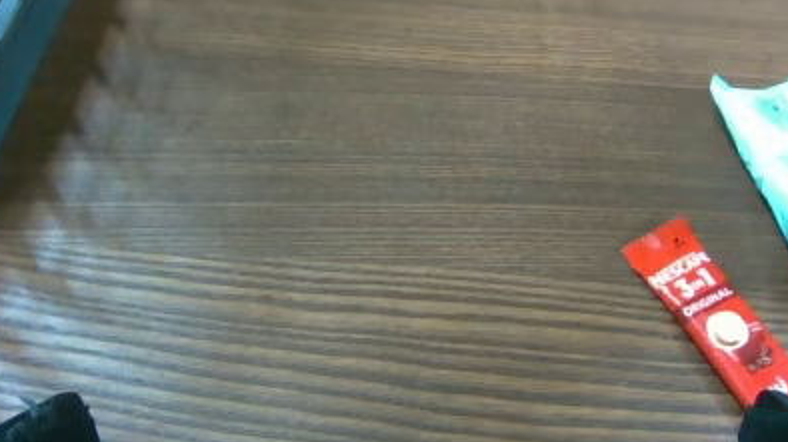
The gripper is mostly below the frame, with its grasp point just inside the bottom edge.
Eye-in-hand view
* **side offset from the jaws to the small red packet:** right 13.2 centimetres
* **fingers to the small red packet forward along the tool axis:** 14.0 centimetres
